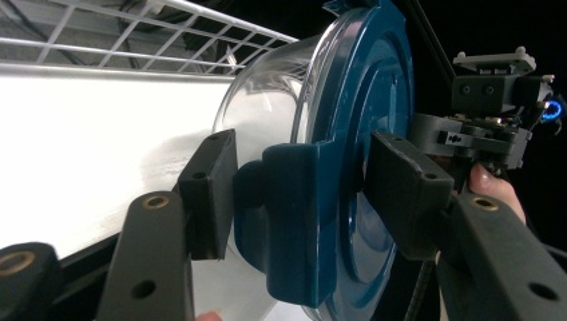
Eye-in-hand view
the point at (278,151) distance to camera	8.9 cm
the point at (476,68) / the point at (478,175) distance	9.0 cm
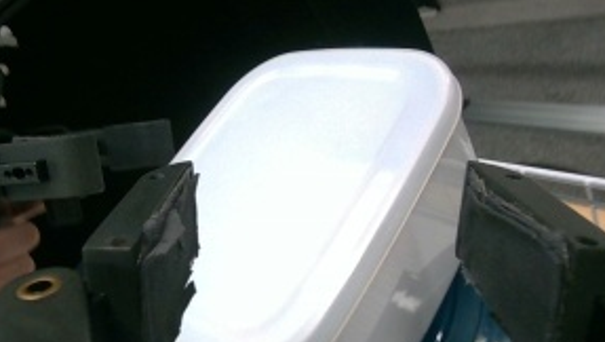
the point at (344,28) distance to camera	143.7 cm
the point at (114,250) / the point at (13,264) distance	22.1 cm
